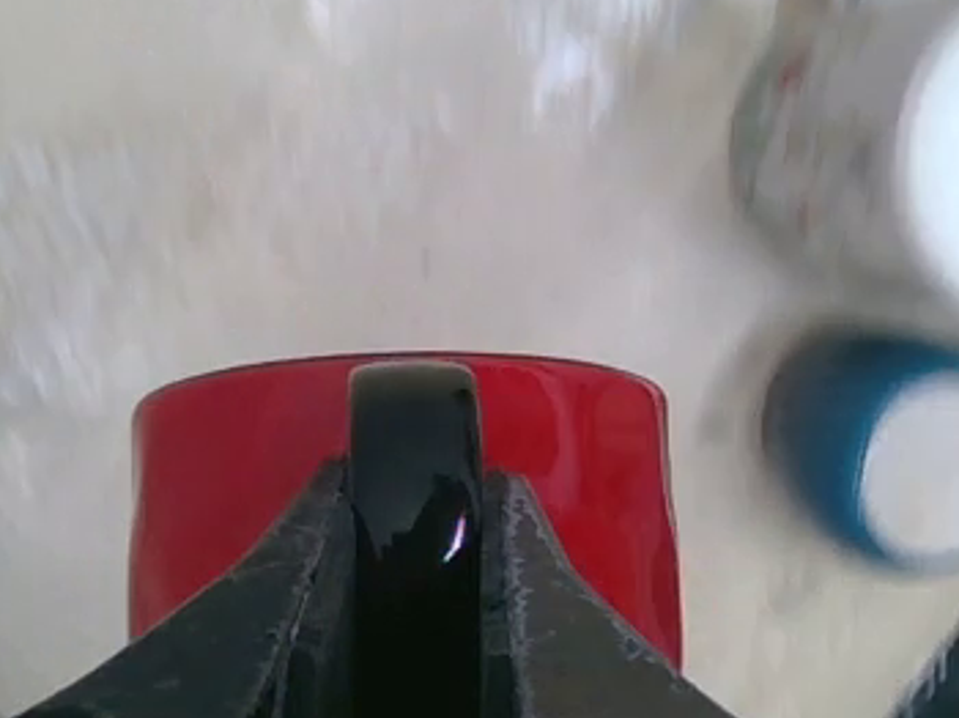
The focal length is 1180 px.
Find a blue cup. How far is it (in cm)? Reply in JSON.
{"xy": [894, 415], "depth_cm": 38.4}
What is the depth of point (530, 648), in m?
0.088
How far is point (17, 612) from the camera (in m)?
0.398
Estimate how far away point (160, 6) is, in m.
0.381
